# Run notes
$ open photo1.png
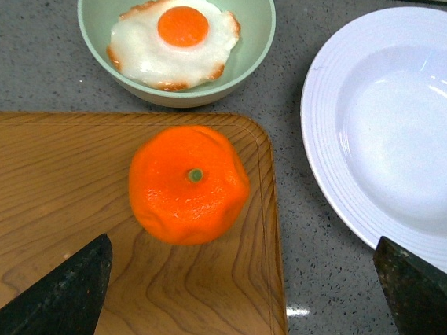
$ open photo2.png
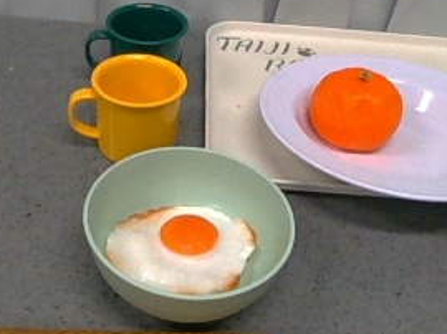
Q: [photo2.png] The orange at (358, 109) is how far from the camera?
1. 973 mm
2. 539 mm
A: 2.
